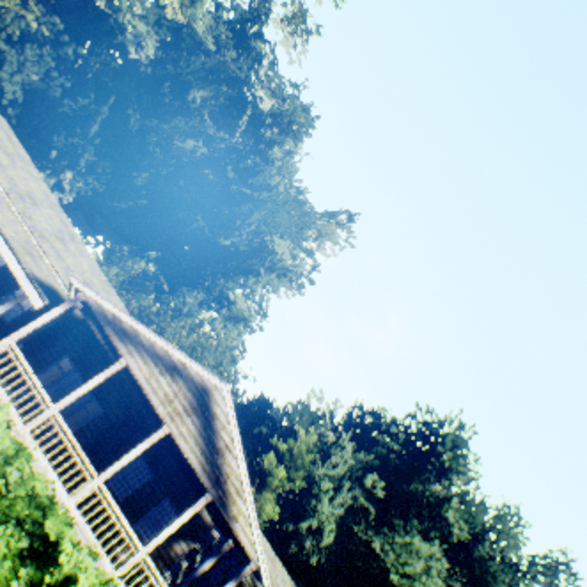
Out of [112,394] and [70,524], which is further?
[112,394]

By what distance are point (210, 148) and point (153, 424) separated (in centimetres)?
3126

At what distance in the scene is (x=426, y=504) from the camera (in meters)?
52.5

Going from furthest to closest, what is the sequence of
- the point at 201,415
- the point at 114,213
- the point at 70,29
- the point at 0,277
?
the point at 114,213 > the point at 70,29 > the point at 0,277 > the point at 201,415

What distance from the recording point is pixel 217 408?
63.2ft

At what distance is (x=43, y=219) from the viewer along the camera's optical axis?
23.4 m

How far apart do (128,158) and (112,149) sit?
2.64 metres

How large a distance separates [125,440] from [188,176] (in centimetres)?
3326

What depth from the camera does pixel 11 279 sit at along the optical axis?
21.7 metres

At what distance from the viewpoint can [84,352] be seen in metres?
21.5

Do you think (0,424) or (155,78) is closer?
(0,424)

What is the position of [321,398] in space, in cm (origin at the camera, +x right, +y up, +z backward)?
(281, -1130, -6741)

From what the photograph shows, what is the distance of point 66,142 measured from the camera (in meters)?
43.1

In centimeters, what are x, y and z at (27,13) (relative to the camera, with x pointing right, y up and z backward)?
(-2115, 2217, -4073)

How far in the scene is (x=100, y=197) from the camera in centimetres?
5022

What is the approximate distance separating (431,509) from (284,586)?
2496 cm

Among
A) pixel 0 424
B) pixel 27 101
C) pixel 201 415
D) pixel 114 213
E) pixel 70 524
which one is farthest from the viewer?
pixel 114 213

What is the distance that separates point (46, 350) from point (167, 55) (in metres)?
36.4

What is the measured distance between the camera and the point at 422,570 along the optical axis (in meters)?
42.6

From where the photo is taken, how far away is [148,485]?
23.0 metres

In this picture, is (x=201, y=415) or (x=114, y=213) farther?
(x=114, y=213)

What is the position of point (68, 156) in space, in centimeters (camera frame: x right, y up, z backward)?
(-1985, 1207, -4706)

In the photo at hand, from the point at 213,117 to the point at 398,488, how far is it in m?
37.1
